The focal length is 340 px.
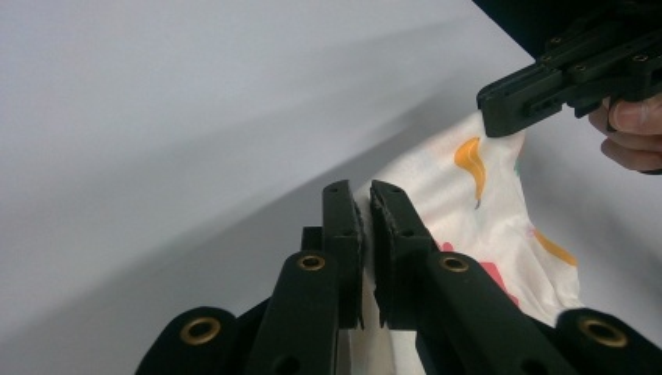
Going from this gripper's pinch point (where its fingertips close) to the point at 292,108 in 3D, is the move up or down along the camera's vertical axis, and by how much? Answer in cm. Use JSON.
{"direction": "up", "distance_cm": 5.4}

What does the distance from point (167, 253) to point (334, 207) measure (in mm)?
80

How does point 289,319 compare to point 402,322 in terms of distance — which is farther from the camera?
point 402,322

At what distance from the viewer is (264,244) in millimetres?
151

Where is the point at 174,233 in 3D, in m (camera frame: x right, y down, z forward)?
(-0.063, 0.019, 0.137)

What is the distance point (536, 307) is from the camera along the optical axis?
19.3 centimetres

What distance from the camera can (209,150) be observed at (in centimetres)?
16.4

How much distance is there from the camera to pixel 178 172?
5.97 inches

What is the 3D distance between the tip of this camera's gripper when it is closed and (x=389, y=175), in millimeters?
43

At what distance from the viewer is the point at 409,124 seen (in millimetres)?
243

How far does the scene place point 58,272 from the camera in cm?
11.6

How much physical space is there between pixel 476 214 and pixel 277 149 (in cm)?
11.1

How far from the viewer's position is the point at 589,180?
31.3cm

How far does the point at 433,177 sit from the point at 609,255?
206mm

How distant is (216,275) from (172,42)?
0.462ft

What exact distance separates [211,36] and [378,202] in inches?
6.86

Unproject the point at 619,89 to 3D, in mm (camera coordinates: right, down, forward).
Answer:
(141, -47, 163)

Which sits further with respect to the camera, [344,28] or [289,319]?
[344,28]

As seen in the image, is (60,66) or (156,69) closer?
(60,66)

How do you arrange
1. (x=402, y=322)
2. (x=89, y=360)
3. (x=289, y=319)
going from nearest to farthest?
(x=289, y=319) < (x=402, y=322) < (x=89, y=360)

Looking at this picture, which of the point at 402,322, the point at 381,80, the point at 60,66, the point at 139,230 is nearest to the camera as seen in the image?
the point at 402,322

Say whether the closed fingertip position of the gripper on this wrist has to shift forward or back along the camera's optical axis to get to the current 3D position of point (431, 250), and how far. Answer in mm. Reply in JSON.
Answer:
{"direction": "back", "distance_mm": 35}

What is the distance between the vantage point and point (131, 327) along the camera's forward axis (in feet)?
0.38

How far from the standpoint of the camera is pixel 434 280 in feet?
0.22

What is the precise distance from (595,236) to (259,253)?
271 millimetres

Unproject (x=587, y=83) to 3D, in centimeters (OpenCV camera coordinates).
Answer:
(12.8, -5.1, 16.6)

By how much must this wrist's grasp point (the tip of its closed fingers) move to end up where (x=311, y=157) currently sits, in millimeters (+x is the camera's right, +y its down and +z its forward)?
(-21, -23, 78)
